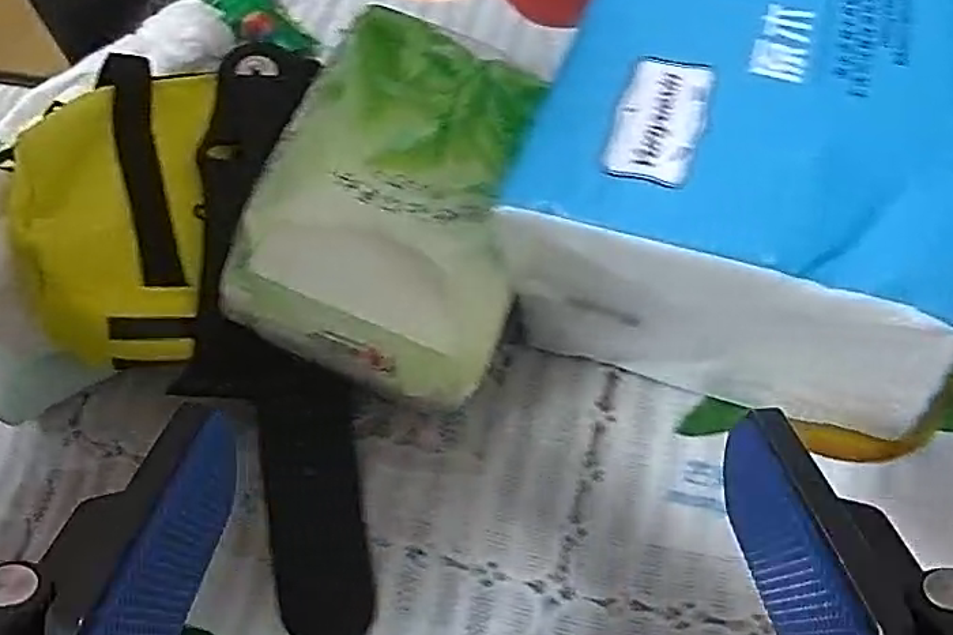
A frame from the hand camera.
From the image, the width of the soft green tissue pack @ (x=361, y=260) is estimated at 4.9 centimetres.
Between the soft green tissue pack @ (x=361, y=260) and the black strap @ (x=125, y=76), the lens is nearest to the soft green tissue pack.
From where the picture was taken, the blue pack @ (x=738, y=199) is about 13.8 centimetres away.
